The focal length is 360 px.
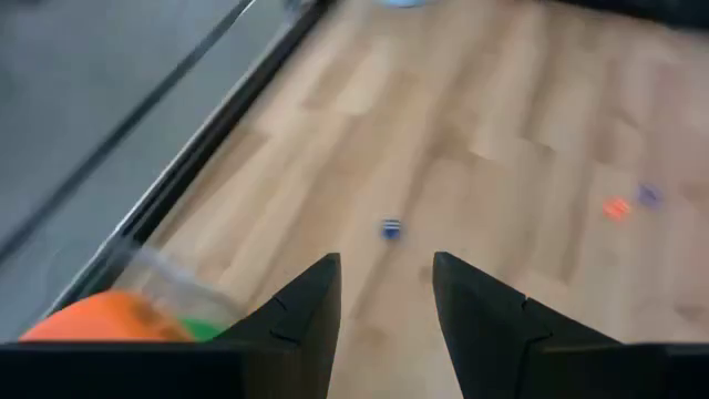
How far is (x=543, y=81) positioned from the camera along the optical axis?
18.05 inches

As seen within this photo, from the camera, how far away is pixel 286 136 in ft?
1.42

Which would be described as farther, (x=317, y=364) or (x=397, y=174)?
(x=397, y=174)

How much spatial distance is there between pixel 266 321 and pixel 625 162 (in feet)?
1.52

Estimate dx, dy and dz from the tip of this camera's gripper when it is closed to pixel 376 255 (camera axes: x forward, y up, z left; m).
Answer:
(0.247, -0.033, -0.008)

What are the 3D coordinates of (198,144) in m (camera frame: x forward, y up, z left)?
(0.414, 0.067, 0.184)

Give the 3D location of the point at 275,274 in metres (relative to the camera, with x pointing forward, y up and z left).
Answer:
(0.351, -0.070, 0.081)

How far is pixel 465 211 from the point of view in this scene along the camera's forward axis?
14.78 inches

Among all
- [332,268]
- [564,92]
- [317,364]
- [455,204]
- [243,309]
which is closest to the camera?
[317,364]

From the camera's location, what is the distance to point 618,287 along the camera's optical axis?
1.085 feet

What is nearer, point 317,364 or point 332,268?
point 317,364

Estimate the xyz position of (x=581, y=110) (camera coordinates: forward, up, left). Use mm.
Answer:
(434, 113, -273)

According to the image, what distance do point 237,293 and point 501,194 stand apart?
0.945ft

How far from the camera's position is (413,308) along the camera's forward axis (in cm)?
33.0

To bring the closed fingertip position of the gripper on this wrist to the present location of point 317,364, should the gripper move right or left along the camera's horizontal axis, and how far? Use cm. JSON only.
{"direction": "left", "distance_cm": 1.8}

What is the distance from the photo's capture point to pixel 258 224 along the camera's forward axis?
37.7 cm

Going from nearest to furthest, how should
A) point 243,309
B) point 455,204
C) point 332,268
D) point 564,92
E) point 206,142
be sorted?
point 332,268 → point 243,309 → point 455,204 → point 206,142 → point 564,92

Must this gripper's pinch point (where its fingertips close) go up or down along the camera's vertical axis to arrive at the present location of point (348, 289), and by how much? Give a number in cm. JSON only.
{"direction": "down", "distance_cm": 6.4}

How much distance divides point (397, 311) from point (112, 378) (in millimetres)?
311

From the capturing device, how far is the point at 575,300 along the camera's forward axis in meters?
0.33

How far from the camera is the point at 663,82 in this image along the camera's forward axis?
45.0 centimetres

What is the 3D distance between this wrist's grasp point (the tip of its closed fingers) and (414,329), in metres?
0.24

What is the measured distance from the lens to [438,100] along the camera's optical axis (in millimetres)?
450

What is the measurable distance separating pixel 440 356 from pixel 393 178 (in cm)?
18.5

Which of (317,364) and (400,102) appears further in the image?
(400,102)

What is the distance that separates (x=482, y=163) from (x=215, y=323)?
32.1cm

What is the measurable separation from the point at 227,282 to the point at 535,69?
458mm
